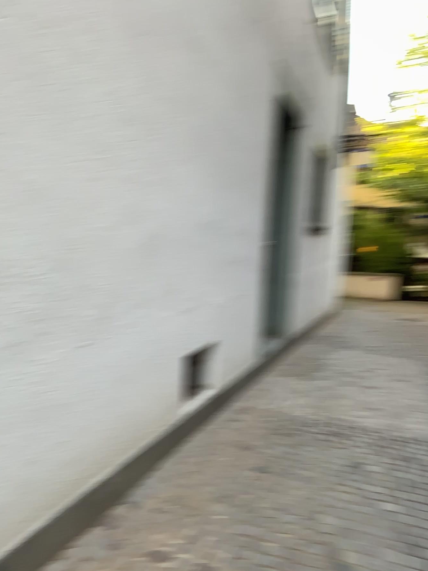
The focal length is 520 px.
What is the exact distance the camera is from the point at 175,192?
95.6 inches

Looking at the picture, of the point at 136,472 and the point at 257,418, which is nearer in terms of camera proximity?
the point at 136,472

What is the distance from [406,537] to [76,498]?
1.56m

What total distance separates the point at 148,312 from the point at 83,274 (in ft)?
1.17

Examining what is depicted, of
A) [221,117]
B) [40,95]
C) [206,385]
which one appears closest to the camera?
[40,95]

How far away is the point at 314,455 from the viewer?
335 cm

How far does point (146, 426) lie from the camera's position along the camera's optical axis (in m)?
2.41

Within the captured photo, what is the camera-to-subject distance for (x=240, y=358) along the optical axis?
3.80 meters

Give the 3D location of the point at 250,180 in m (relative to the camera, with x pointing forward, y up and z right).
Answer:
(3.40, 0.70, 0.24)

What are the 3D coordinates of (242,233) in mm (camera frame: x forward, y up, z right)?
(3354, 341, 187)

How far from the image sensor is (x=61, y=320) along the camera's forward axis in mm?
2057

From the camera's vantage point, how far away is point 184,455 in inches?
125

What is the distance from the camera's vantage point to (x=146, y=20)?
85.7 inches

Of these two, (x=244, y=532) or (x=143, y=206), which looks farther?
(x=244, y=532)

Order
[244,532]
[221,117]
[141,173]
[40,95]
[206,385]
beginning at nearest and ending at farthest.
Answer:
1. [40,95]
2. [141,173]
3. [244,532]
4. [221,117]
5. [206,385]

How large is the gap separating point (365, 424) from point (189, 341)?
1.96 metres

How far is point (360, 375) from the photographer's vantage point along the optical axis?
4.80m

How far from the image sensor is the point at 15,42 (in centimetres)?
185

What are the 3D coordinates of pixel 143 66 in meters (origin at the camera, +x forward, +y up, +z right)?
(2.15, 0.92, -0.29)

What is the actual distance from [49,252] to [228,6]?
1731 millimetres

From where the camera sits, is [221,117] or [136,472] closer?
[136,472]

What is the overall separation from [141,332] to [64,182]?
0.72 m

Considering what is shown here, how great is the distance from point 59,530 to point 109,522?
1.03 feet
